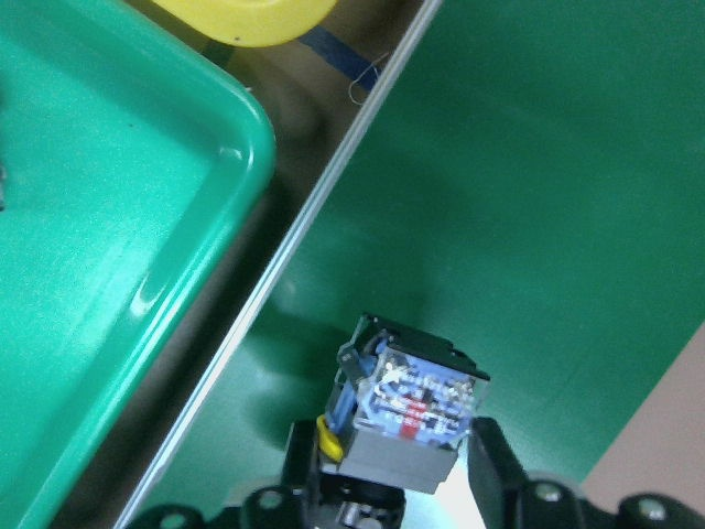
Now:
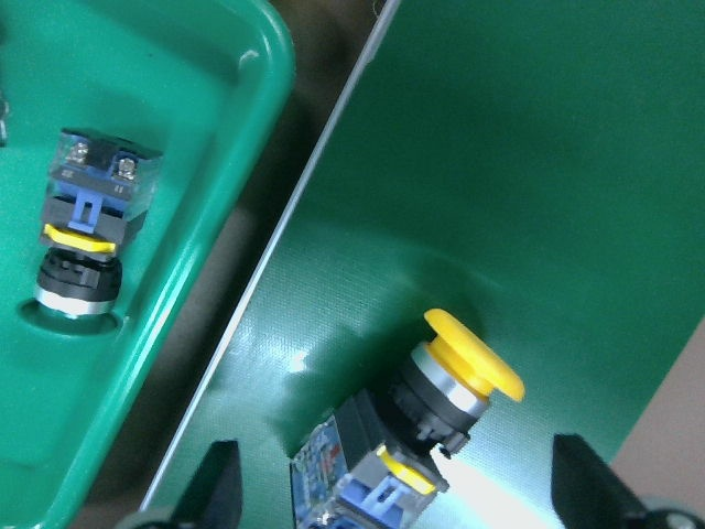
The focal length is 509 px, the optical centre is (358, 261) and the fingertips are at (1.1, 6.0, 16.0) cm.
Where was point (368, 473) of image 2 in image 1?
out of view
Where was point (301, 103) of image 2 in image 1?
[280, 180]
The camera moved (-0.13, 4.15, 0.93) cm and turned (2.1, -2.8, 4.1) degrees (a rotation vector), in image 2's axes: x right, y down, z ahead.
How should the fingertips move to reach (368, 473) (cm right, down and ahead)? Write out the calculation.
Match in image 1: out of view, so can't triangulate
Depth by eye ≈ 15.1 cm
Right of the camera = (x - centre x) · depth / focal length = (368 - 358) · 15.1 / 509 = 0.3 cm
Down from the camera = (y - centre y) · depth / focal length = (473 - 261) · 15.1 / 509 = 6.3 cm
Offset = (right, down, depth) - fingertips = (0.3, 6.3, 15.1) - (1.1, 6.0, 16.0) = (-0.8, 0.3, -0.9) cm
Is that point where the fingertips would close? yes
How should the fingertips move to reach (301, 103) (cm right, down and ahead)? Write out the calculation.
Match in image 1: (280, 180)
Lens distortion: small
Corrected for the turn = (280, 180) rotated by (-2.1, 2.8, -4.1) degrees = (301, 204)
Shift in y = 204 - 103 = 101 px
Pixels from centre = 204 - 261 = -57 px
Depth = (focal length · move down - pixels from centre · move ahead) / shift = (509 · 4.15 - (-57) · 0.93) / 101 = (2112.35 - (-53.01)) / 101 = 2165.36 / 101 = 21.4 cm
Right of the camera = (x - centre x) · depth / focal length = (301 - 358) · 21.4 / 509 = -2.4 cm
Down from the camera = (y - centre y) · depth / focal length = (103 - 261) · 21.4 / 509 = -6.6 cm
Offset = (right, down, depth) - fingertips = (-2.4, -6.6, 21.4) - (1.1, 6.0, 16.0) = (-3.5, -12.6, 5.4) cm
Is that point where the fingertips would close? no
